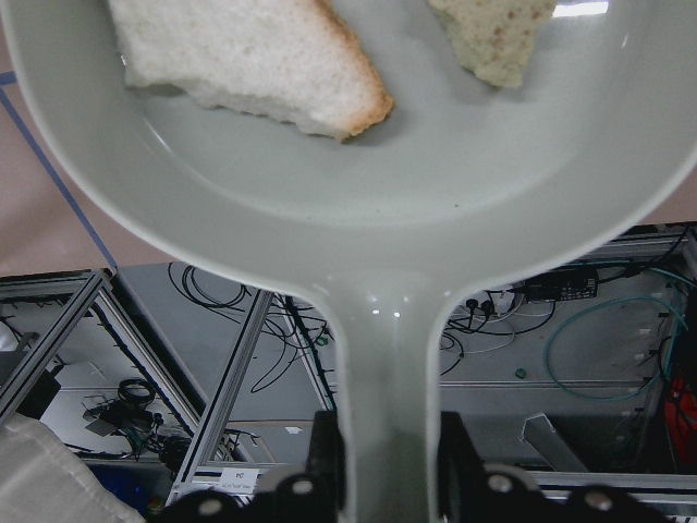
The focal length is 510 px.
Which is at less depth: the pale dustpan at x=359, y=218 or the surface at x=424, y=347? the surface at x=424, y=347
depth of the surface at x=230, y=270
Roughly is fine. 15 cm
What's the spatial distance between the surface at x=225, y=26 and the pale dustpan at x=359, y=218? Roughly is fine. 8 cm
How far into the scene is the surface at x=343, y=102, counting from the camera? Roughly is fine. 19 cm
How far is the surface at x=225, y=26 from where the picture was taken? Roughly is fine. 18 cm
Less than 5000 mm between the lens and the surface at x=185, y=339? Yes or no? yes
